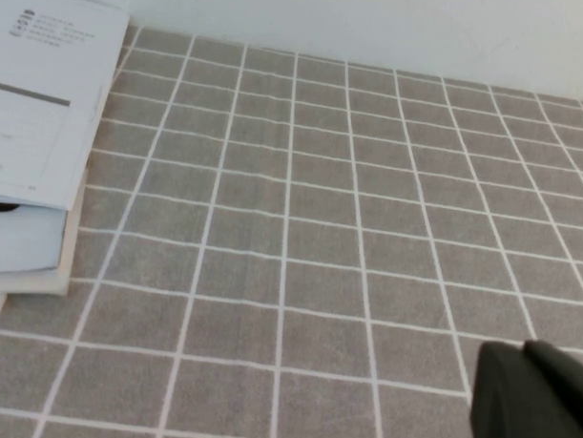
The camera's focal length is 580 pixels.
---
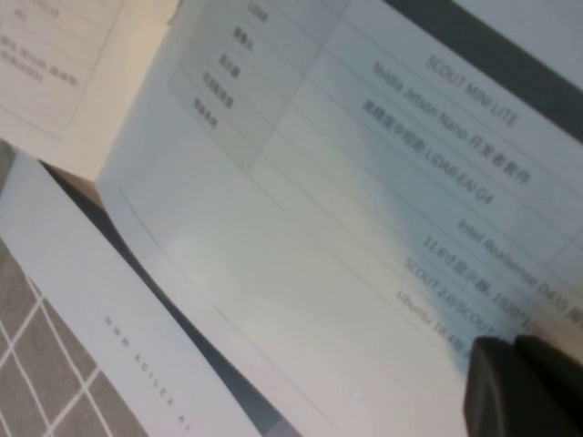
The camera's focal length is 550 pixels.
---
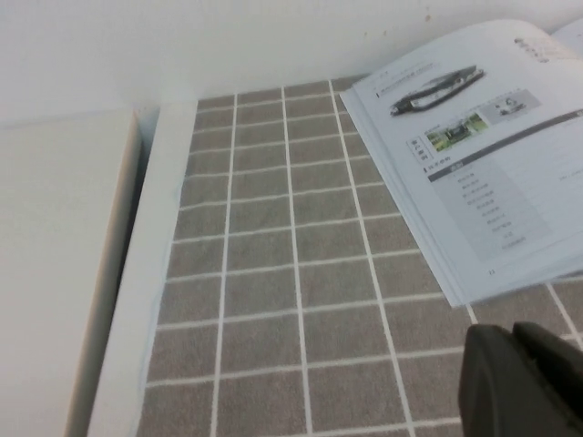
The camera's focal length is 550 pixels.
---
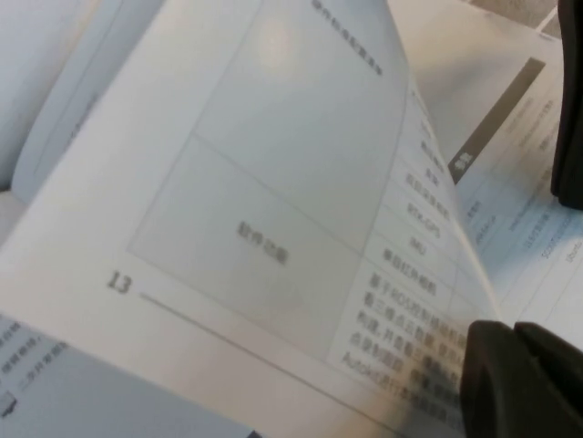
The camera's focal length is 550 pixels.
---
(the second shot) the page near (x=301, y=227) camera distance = 6 inches
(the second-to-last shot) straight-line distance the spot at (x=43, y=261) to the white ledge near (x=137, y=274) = 3 inches
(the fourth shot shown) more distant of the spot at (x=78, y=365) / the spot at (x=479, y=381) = The spot at (x=78, y=365)
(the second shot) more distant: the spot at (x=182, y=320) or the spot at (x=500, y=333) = The spot at (x=182, y=320)
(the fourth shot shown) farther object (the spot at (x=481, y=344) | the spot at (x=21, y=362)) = The spot at (x=21, y=362)
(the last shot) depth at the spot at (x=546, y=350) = 4 inches
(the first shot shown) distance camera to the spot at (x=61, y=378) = 10 inches
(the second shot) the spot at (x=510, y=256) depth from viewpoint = 5 inches
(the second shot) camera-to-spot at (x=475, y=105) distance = 5 inches
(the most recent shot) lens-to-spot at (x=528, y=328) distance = 4 inches
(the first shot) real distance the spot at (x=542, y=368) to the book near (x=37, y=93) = 15 inches
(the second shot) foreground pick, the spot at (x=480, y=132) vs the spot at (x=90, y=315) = The spot at (x=480, y=132)
